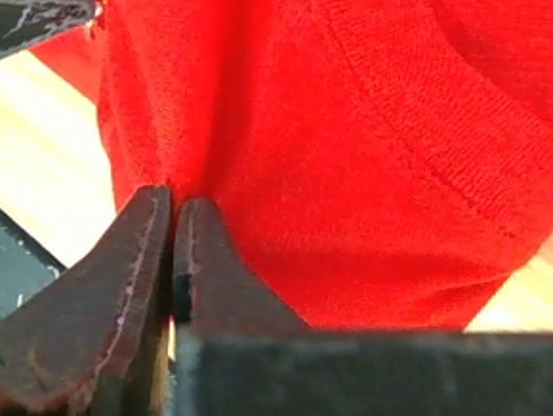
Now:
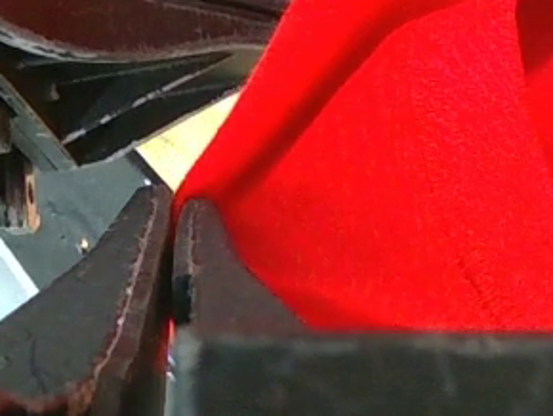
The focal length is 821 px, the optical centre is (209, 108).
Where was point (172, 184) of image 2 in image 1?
out of view
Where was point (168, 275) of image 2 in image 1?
on the gripper
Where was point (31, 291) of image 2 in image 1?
out of view
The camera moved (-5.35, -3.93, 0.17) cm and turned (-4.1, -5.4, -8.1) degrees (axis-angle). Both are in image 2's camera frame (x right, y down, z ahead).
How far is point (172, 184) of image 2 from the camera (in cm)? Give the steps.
In image 1: out of view, so can't triangulate
Depth by eye ≈ 37.2 cm
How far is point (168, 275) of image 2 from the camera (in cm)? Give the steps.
In image 1: it moves with the camera, so can't triangulate
Depth by eye ≈ 10.6 cm
